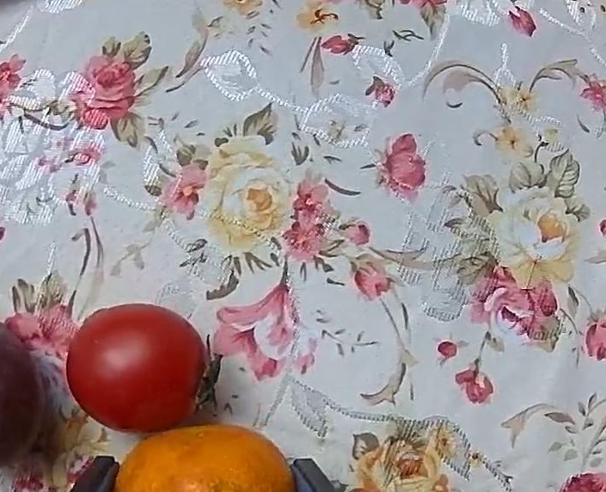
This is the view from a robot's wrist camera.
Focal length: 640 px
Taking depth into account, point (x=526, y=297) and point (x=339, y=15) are 3.8 in apart.
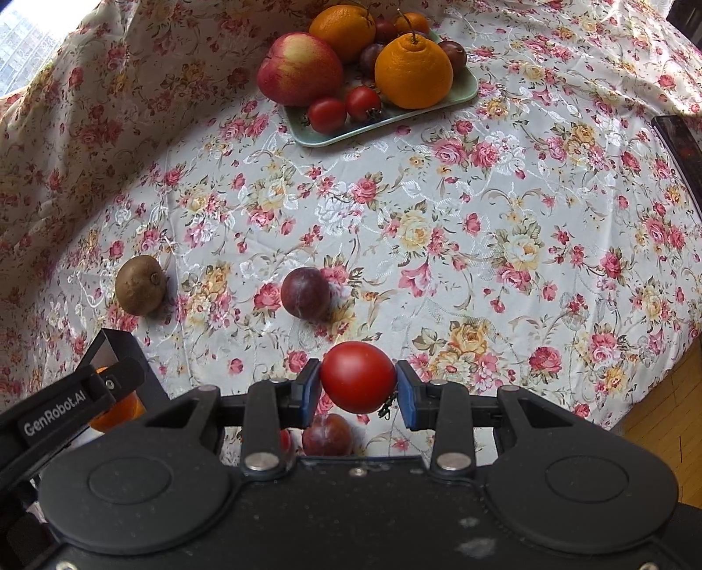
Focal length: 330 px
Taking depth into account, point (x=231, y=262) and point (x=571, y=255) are 10.8 in apart.
